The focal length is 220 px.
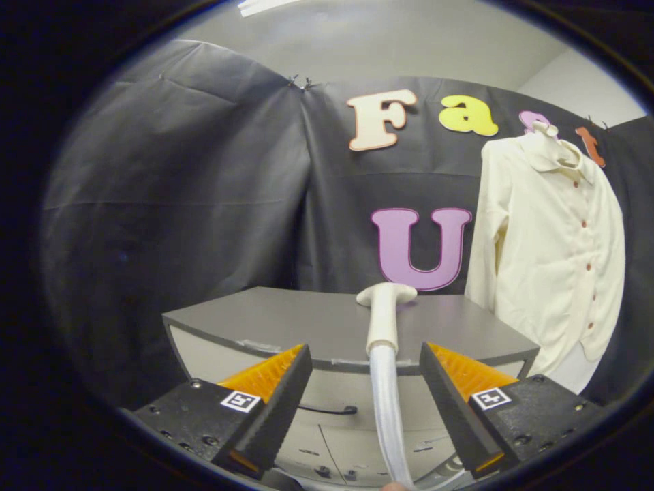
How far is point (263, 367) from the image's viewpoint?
0.112 m

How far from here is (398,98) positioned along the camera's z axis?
0.646 m

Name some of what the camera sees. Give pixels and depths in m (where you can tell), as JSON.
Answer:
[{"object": "clear hose", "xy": [388, 416]}, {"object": "grey cabinet", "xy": [283, 320], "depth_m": 0.325}, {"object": "cream shirt", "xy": [549, 252], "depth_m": 0.242}, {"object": "black cloth", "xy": [189, 190], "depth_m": 0.456}]

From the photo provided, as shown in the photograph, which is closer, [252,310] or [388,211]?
[252,310]

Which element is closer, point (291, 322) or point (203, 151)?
point (291, 322)

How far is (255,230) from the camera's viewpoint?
583 mm

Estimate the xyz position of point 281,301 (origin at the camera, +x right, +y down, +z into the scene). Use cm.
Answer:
(-9.8, 13.0, 44.0)

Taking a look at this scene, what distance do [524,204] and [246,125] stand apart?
2.476 ft

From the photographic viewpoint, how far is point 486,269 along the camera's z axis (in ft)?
1.014

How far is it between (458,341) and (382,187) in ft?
1.964

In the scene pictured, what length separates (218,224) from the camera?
520 mm

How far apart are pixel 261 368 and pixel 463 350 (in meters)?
0.203

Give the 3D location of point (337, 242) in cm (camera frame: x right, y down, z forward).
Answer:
(3.4, -1.2, 73.4)

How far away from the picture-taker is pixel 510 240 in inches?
10.89

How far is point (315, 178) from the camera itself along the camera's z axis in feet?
2.381

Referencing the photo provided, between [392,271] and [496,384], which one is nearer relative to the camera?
[496,384]

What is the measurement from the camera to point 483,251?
317 millimetres

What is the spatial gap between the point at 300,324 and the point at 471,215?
0.604m
